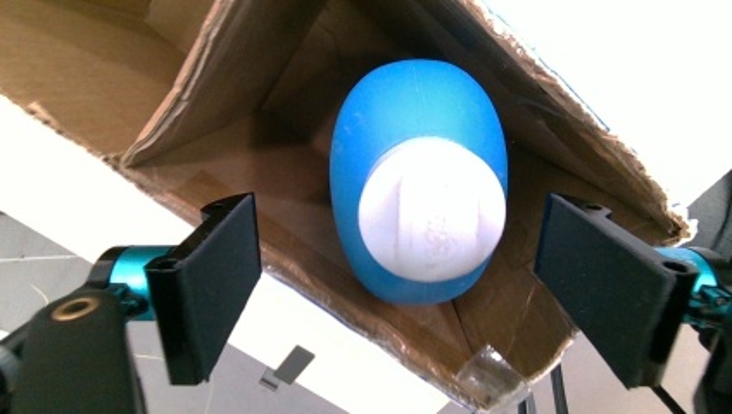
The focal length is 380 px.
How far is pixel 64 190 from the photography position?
0.997ft

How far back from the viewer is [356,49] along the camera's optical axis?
9.69 inches

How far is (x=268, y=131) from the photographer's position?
0.227 m

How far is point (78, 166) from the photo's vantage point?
0.969 ft

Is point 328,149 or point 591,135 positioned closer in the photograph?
point 591,135

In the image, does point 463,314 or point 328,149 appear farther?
point 328,149

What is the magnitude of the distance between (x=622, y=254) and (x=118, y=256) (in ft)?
0.336

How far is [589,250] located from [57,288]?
5.068ft

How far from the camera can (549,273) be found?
99 mm

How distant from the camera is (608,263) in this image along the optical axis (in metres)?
0.077

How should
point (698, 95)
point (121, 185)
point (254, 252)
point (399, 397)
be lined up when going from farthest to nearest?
point (399, 397)
point (121, 185)
point (698, 95)
point (254, 252)

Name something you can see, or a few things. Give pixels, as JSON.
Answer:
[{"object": "bottle", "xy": [418, 121]}, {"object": "white cap", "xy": [432, 221]}]

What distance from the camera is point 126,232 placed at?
315 millimetres

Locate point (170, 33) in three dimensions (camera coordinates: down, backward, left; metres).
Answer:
(-0.116, -0.248, 0.131)

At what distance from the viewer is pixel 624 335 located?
73mm

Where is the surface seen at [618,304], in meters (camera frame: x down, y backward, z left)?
(0.020, -0.075, -0.051)

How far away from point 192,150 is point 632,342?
0.479 feet

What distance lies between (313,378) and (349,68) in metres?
0.287
